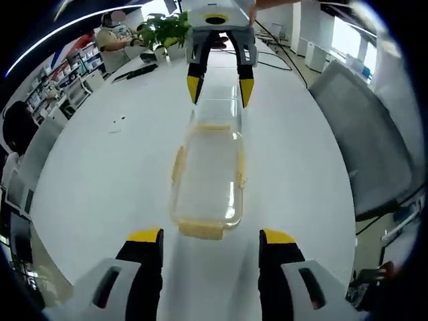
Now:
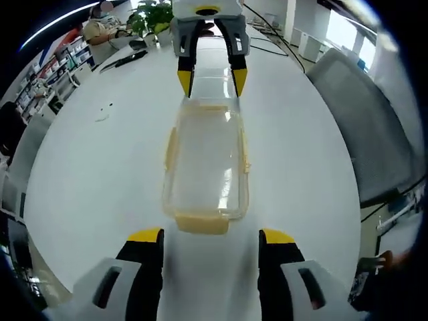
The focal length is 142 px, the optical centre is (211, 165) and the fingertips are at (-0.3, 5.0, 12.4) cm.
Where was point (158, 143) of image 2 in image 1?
[166, 158]
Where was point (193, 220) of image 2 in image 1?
[194, 227]
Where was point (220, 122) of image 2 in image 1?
[223, 140]
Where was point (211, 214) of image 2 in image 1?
[209, 223]
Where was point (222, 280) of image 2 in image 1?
[223, 282]
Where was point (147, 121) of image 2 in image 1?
[157, 137]
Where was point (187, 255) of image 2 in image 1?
[190, 257]
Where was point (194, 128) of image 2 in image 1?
[200, 147]
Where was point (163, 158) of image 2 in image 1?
[170, 173]
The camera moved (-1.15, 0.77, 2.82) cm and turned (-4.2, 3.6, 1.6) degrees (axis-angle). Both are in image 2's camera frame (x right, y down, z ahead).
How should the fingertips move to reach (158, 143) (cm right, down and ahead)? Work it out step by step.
Match in image 1: (166, 158)
Lens distortion: small
Without the rotation = (166, 158) rotated by (4.2, -3.6, -1.6) degrees = (155, 149)
Shift in y = 149 - 143 = 6 px, too small to triangulate
Estimated depth ~ 22.0 cm
Right of the camera ~ -8.8 cm
Down from the camera ~ -3.7 cm
Offset = (right, down, depth) - fingertips = (-8.8, -3.7, 22.0) - (-0.3, 5.0, 12.4) = (-8.5, -8.7, 9.6) cm
Is that point where the fingertips would close? no
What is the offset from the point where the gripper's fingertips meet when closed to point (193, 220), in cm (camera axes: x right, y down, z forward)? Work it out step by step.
Match in image 1: (194, 227)
Lens distortion: small
Without the rotation = (194, 227) rotated by (4.2, -3.6, -1.6) degrees = (187, 216)
Shift in x = 187 - 193 = -6 px, too small to triangulate
Estimated depth ~ 16.6 cm
Right of the camera ~ -2.3 cm
Down from the camera ~ 6.8 cm
Offset = (right, down, depth) - fingertips = (-2.3, 6.8, 16.6) - (-0.3, 5.0, 12.4) = (-2.0, 1.8, 4.2) cm
Is that point where the fingertips would close? no
